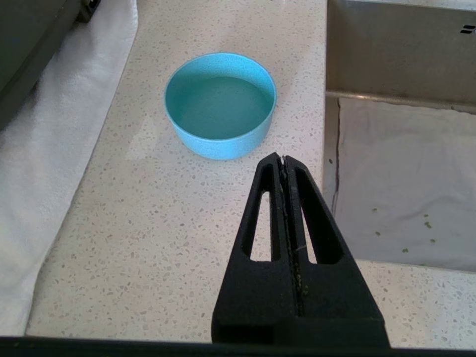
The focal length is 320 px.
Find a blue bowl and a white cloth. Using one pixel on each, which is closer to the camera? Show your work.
Blue bowl: at (220, 90), depth: about 35.9 cm
White cloth: at (4, 186), depth: about 31.1 cm
Compare the depths: 31.1 < 35.9
Answer: white cloth
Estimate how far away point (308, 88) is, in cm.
40.4
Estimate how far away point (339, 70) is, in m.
0.502
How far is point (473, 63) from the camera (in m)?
0.466
